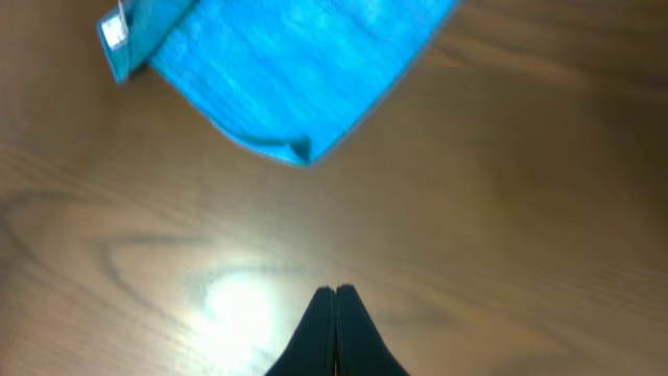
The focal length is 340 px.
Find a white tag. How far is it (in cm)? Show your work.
Location: (115, 30)
Edge pixels: (108, 19), (121, 44)
Span in pixels = sqrt((121 - 108)**2 + (44 - 19)**2) = 28 px
Real span ~ 2.4 cm
Depth = focal length * real span / span in pixels = 340 * 2.4 / 28 = 29.1 cm
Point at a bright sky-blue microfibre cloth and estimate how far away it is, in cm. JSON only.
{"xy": [284, 66], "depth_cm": 27.2}
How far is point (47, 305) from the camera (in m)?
0.29
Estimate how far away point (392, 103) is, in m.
0.26
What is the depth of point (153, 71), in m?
0.29
